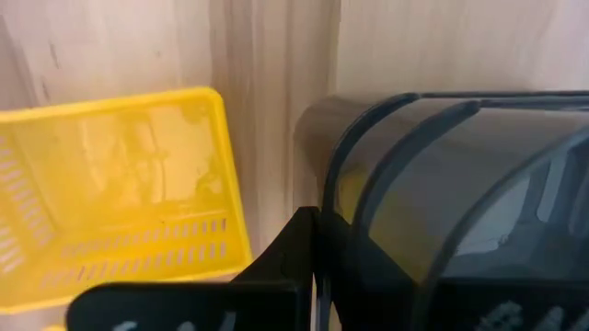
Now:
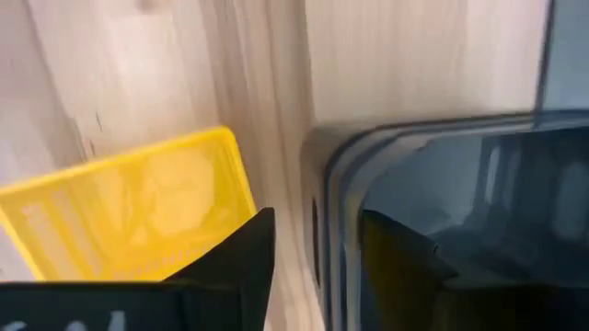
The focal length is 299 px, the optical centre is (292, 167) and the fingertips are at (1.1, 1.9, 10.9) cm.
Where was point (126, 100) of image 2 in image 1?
[92, 35]
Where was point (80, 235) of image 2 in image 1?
[28, 195]
